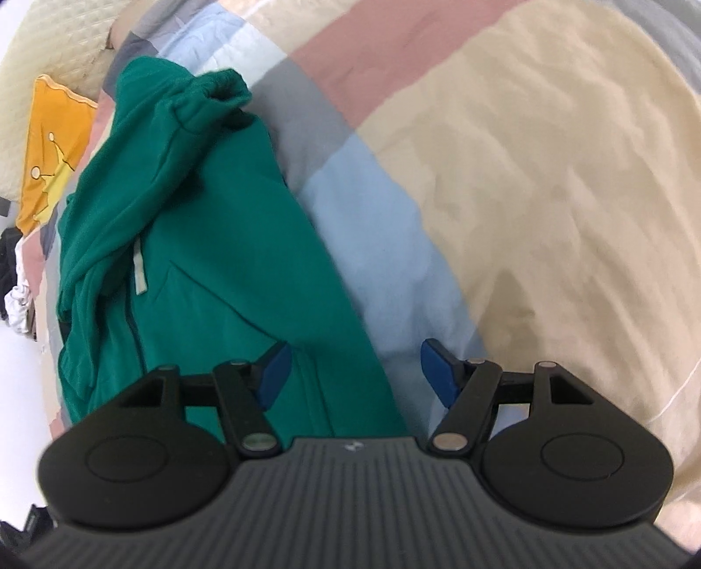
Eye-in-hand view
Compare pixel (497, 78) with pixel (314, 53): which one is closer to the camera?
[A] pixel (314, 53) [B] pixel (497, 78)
[B] pixel (497, 78)
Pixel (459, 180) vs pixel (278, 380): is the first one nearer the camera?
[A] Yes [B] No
[B] No
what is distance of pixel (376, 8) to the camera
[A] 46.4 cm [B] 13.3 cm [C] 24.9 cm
[C] 24.9 cm
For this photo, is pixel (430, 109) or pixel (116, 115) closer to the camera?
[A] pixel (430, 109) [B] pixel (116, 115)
[A] pixel (430, 109)
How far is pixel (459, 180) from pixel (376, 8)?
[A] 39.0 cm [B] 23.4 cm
[B] 23.4 cm
